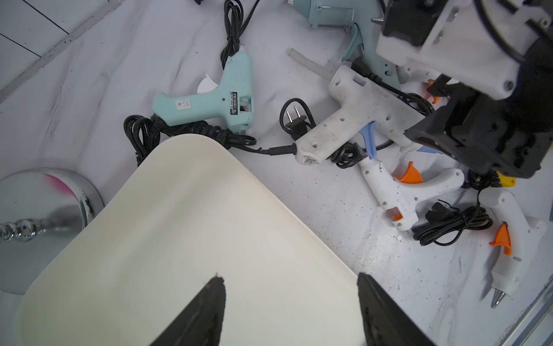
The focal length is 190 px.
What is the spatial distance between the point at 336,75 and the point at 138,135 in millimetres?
246

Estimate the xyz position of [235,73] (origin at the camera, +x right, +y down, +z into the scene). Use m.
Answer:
(-0.063, -0.118, 0.244)

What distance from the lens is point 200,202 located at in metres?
0.259

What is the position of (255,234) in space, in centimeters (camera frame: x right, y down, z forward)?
(-4.1, 7.7, 26.0)

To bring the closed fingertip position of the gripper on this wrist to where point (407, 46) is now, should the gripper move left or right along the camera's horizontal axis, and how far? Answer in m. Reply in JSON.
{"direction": "right", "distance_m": 0.079}

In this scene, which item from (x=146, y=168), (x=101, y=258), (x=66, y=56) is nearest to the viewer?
(x=146, y=168)

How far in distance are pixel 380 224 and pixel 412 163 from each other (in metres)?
0.088

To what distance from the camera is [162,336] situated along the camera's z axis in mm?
61

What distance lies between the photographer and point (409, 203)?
9.87 inches

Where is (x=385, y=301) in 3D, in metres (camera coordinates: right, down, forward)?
(0.038, 0.045, 0.073)

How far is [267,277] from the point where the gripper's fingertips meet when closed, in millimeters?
182

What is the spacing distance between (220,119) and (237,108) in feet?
0.138

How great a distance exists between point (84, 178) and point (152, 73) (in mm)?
160

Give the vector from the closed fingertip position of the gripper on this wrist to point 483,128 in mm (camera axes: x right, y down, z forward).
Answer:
(127, -78, 30)

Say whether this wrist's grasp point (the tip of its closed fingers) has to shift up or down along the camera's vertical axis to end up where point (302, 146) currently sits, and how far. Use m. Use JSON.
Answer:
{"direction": "up", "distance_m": 0.078}

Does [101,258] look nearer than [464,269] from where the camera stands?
Yes

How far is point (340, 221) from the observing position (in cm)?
26.7

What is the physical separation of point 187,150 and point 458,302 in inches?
15.86

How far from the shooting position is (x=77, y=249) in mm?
204

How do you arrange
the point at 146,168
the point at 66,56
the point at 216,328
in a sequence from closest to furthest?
the point at 216,328, the point at 146,168, the point at 66,56

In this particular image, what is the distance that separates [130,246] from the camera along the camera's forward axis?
244 mm

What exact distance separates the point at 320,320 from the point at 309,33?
1.225ft

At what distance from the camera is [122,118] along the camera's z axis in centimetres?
26.5

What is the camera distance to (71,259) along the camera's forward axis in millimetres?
204

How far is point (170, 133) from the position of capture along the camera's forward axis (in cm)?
24.5

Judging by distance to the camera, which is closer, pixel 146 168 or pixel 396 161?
pixel 146 168

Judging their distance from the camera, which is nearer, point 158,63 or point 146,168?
point 146,168
